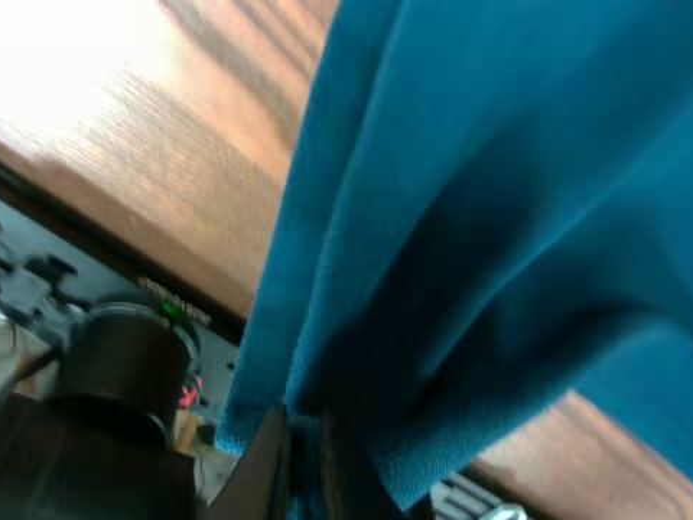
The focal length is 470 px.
Nearer to camera: the spot at (153, 311), or the spot at (0, 58)? Reply in plain English.
The spot at (0, 58), it seems.

Nearer to camera: the spot at (319, 97), or the spot at (594, 286)? Reply in plain English.
The spot at (319, 97), it seems.

Nearer to camera: the spot at (591, 311), or the spot at (0, 110)? Reply in plain English.
The spot at (0, 110), it seems.

From the camera, how far is the spot at (536, 228)? Give it in mm. Reply in plain English.
221 millimeters from the camera.

How far do you reckon the spot at (319, 97) is from the spot at (0, 110)? Give it in mm. Reply in plain English.
Close to 148 millimeters.

Can you estimate how far the spot at (0, 58) is from the spot at (591, 311)? Give it in mm. Reply in plain English.
About 306 millimeters apart.

